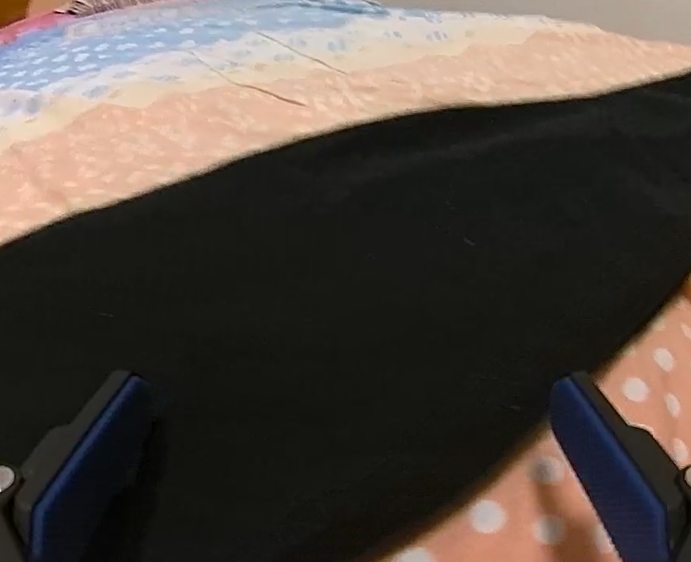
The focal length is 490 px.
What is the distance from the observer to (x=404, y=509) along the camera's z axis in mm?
121

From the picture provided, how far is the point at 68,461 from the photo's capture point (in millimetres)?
75

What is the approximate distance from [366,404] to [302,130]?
21.8 cm

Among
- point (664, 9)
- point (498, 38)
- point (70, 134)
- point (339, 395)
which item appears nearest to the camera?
point (339, 395)

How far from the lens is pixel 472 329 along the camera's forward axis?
0.16 meters

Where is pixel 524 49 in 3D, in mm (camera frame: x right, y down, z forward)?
(206, -261, 480)

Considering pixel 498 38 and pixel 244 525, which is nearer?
pixel 244 525

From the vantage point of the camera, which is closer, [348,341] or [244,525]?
[244,525]

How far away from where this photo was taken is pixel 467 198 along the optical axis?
197mm

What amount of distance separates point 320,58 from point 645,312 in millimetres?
441

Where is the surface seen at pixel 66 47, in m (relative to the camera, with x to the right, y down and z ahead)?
(-0.506, -0.409, 0.691)

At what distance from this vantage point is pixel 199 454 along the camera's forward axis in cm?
12.0

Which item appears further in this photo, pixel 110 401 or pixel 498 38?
pixel 498 38

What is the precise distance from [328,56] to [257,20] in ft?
1.09

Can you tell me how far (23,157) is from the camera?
31.0cm

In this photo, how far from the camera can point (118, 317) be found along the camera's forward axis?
14.7 cm

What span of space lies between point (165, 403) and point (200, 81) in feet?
1.30

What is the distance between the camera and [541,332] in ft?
0.52

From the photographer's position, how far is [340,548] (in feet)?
0.37

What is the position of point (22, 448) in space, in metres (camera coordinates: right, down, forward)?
(-0.092, 0.051, 0.111)

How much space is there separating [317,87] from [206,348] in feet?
1.04

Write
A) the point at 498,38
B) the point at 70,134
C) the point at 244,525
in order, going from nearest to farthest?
the point at 244,525 < the point at 70,134 < the point at 498,38
